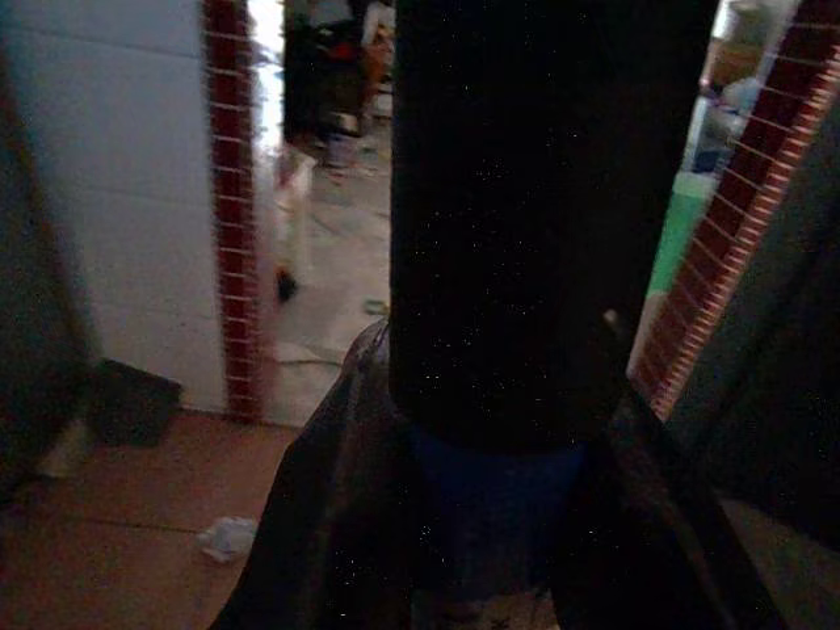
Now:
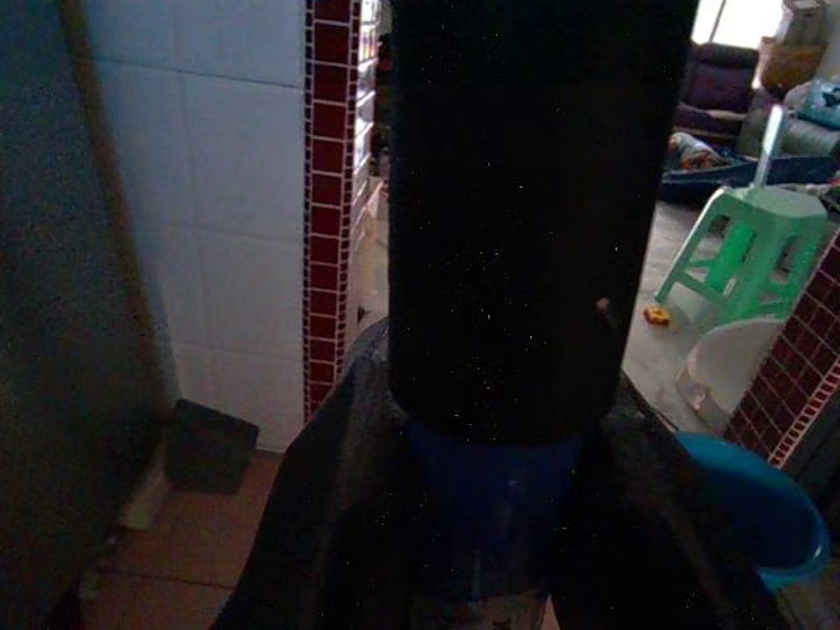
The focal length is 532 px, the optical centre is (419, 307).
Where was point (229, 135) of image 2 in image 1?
[134, 102]
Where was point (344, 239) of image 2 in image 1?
[248, 201]
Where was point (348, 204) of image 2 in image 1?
[249, 167]
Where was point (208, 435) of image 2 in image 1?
[130, 392]
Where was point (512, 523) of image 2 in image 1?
on the gripper
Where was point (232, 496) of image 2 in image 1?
[154, 449]
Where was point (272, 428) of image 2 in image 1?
[191, 384]
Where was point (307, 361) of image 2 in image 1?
[224, 319]
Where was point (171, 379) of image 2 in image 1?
[94, 340]
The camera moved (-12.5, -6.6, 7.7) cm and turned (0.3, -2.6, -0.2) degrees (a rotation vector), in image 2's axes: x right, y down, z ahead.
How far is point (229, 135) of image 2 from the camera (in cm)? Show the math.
Same point in image 1: (134, 102)
Lens distortion: small
Without the rotation = (134, 102) rotated by (-0.3, 2.6, 0.2) degrees = (166, 109)
Shift in x = 166 - 229 = -63 px
Pixels from centre = 166 - 419 = -253 px
Depth = (focal length * move right - pixels from centre * move ahead) / shift = (532 * (-12.5) - (-253) * 7.7) / (-63) = (-6650 - (-1948.1)) / (-63) = -4701.9 / (-63) = 74.6 cm
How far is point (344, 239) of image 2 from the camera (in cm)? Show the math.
Same point in image 1: (248, 201)
Lens distortion: small
Without the rotation = (248, 201) rotated by (-0.3, 2.6, 0.2) degrees = (275, 205)
Shift in x = 275 - 344 = -69 px
Pixels from centre = 275 - 419 = -144 px
Depth = (focal length * move right - pixels from centre * move ahead) / shift = (532 * (-12.5) - (-144) * 7.7) / (-69) = (-6650 - (-1108.8)) / (-69) = -5541.2 / (-69) = 80.3 cm
